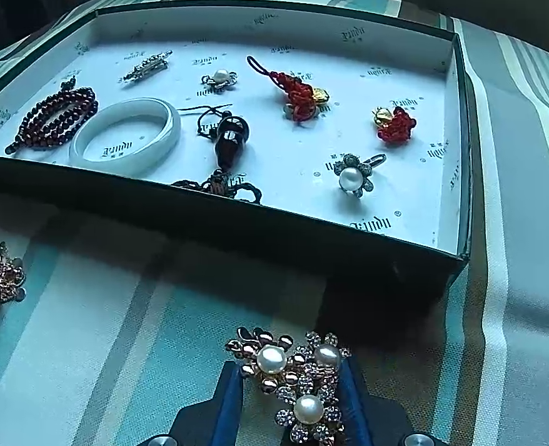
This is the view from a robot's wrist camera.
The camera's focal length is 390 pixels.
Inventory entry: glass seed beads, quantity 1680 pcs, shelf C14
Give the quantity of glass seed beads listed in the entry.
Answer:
1680 pcs
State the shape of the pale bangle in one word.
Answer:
Round
I'd like the distance from the camera to the shallow green box at pixel (199,219). Give it in inches.
Answer:
5.8
Between pixel (68,50) and the shallow green box at pixel (199,219), what's the distance in inches?
Answer:
10.9
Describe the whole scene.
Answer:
A shallow box with a white printed lining sits on a striped cloth and holds several pieces of jewellery and small ornaments. In front of it, a gripper holds a sparkly cluster set with pearl-like beads. Part of another ornament shows at the left edge.
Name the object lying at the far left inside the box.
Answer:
A dark beaded strand
Less than 7.5 inches from the camera: is that where pixel (351,27) is? (yes/no)
Answer:
No
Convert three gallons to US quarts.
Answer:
Three US gallons equal 12 US quarts.
How far from the camera would you say pixel (492,113) is in inches?
Answer:
9.2
